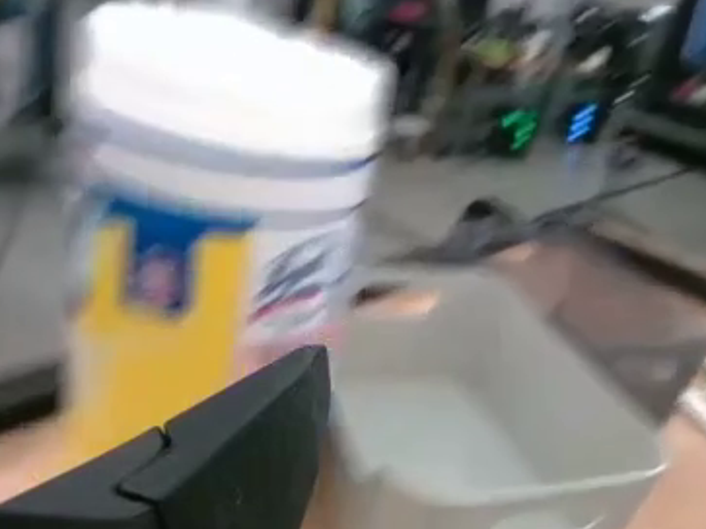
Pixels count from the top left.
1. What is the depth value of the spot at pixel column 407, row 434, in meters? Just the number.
0.375
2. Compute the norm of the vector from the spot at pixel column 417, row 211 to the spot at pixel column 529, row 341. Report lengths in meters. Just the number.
2.544
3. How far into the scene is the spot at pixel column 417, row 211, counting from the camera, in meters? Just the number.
2.898
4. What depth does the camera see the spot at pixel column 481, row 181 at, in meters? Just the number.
3.524
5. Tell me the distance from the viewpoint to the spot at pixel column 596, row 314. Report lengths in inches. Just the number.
20.1
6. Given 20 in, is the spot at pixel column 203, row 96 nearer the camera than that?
Yes
